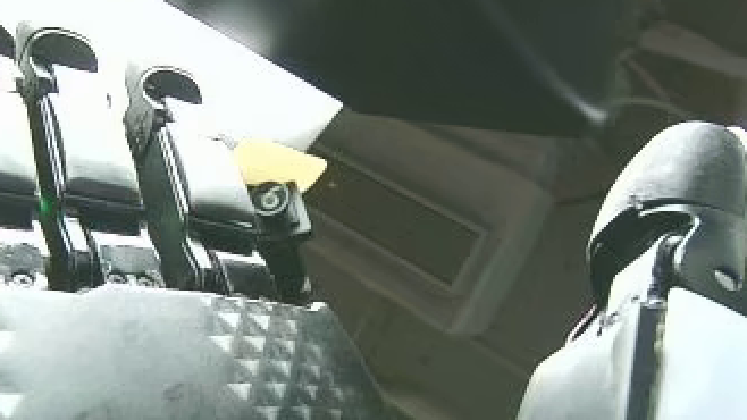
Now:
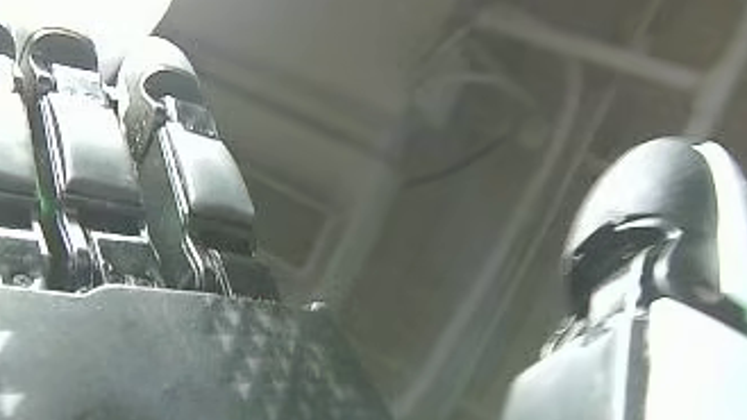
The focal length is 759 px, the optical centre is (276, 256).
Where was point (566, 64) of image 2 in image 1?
[738, 88]
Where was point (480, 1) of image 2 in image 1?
[646, 20]
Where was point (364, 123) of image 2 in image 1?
[519, 144]
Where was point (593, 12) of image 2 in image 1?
out of view
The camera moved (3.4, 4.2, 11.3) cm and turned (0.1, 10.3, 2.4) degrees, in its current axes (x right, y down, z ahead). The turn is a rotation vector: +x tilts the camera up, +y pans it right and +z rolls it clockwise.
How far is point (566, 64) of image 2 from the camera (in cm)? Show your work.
Same point in image 1: (738, 88)
Lens distortion: too large to triangulate
Depth ≈ 217.1 cm
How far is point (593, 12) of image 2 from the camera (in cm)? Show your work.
Same point in image 1: out of view, so can't triangulate
Depth ≈ 215.3 cm
